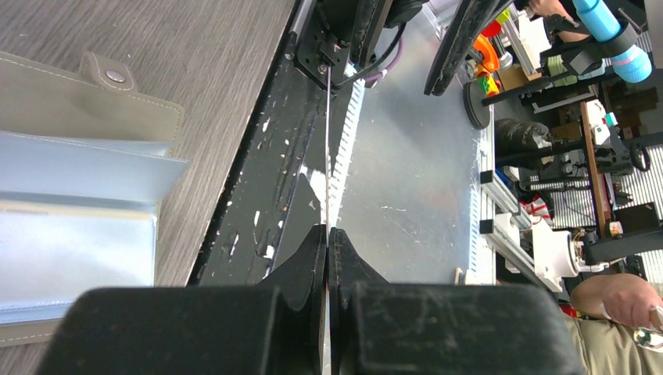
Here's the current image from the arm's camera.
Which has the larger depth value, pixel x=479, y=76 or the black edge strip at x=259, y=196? Pixel x=479, y=76
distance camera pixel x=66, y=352 29 millimetres
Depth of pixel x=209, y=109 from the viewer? 295 millimetres
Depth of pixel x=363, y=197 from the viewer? 427 millimetres
